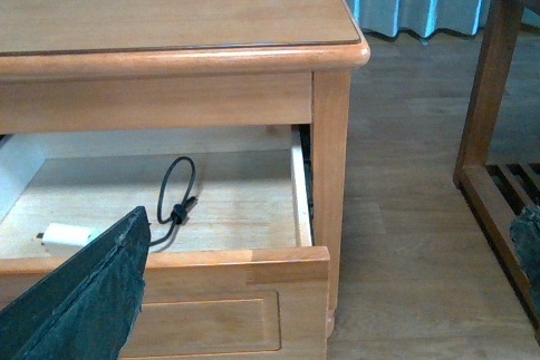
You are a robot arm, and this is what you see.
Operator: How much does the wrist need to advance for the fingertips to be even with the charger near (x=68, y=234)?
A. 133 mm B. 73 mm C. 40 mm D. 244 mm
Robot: D.
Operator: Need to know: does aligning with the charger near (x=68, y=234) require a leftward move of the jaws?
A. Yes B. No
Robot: A.
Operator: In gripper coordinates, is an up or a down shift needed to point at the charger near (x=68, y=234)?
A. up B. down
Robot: B.
